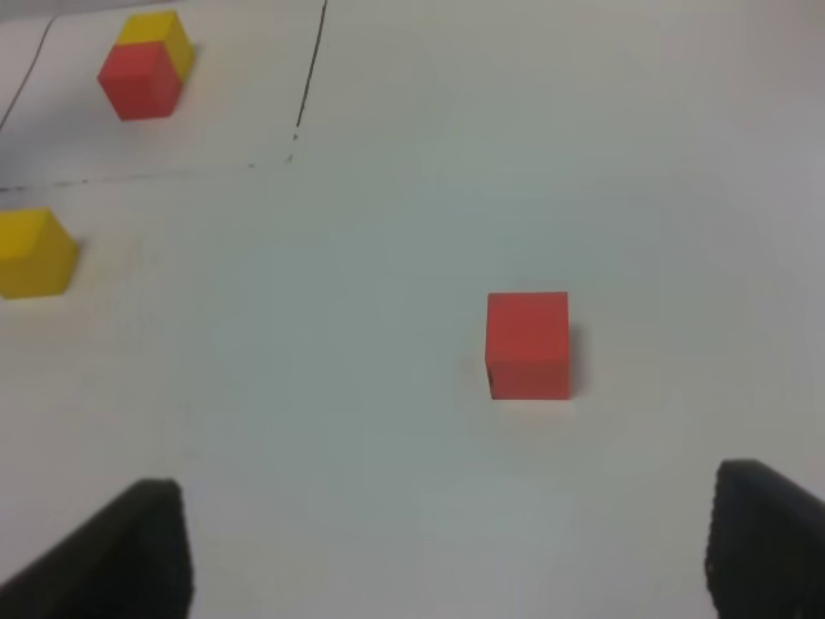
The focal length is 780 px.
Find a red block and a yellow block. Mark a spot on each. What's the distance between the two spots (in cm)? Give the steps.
Red block: pixel (529, 343), depth ≈ 37.6 cm
Yellow block: pixel (32, 252), depth ≈ 47.3 cm
Difference across the image ≈ 28.7 cm
Depth difference = 47.3 - 37.6 = 9.7 cm
Straight-line distance = √(difference across the image² + depth difference²) = √(28.7² + 9.7²) = 30.3 cm
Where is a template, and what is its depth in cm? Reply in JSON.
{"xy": [146, 66], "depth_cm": 57.0}
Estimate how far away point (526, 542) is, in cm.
35.5
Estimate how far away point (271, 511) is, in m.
0.382
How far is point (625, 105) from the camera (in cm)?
53.1
